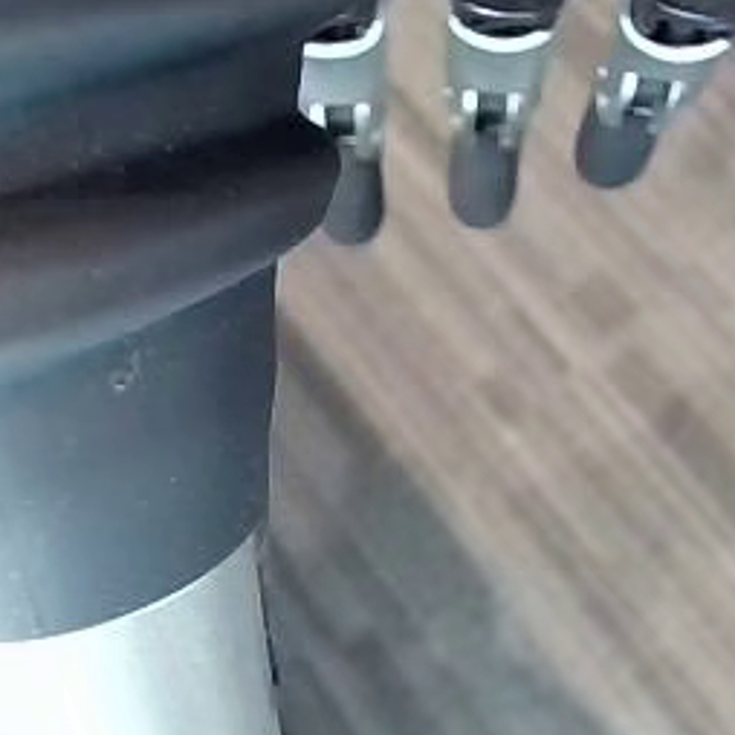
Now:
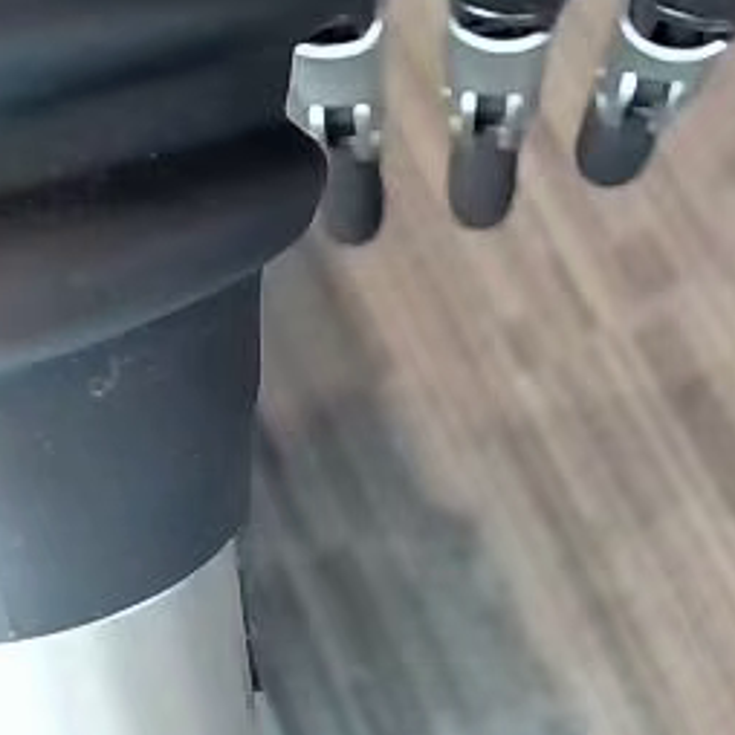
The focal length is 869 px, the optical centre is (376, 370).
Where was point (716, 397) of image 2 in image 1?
[696, 415]
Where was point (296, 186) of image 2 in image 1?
on the gripper
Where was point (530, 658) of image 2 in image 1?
[571, 709]
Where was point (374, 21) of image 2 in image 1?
on the gripper
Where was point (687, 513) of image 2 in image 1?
[693, 533]
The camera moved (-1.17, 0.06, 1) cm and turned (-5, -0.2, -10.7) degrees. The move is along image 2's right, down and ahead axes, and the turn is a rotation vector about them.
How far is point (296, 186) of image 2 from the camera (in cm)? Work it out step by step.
In image 1: it moves with the camera, so can't triangulate
Estimated depth ≈ 6.2 cm
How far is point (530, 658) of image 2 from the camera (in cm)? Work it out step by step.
In image 1: (571, 709)
Lens distortion: small
With the camera's turn undone = (571, 709) rotated by (5, 0.2, 10.7) degrees = (511, 654)
Shift in x = 511 - 530 = -19 px
Pixels from centre = 511 - 376 = 135 px
Depth = (focal length × move right - pixels from centre × move ahead) / shift = (869 × (-1.17) - 135 × 1) / (-19) = (-1016.73 - 135) / (-19) = -1151.73 / (-19) = 60.6 cm
